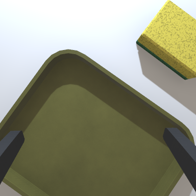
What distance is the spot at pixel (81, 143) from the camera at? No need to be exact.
0.18 meters or so.
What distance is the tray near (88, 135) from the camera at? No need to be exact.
0.18 meters or so.
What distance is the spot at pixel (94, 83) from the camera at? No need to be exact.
0.19 meters or so.
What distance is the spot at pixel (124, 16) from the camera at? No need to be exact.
0.20 meters or so.
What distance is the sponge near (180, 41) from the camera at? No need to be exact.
0.17 meters or so.
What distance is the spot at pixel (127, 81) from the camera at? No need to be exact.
0.19 meters or so.
